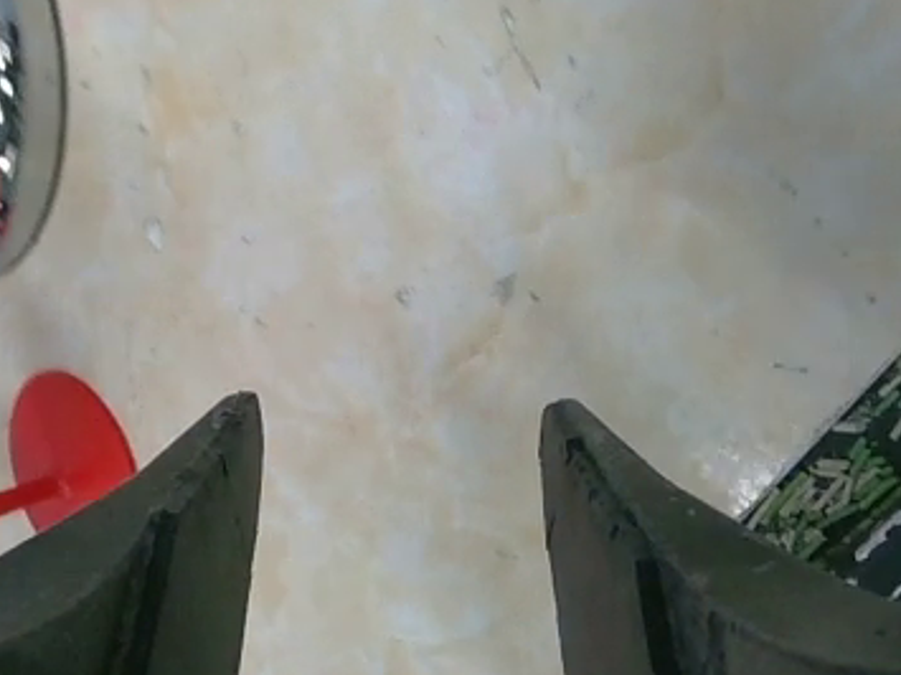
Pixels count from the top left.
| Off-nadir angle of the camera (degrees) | 38 |
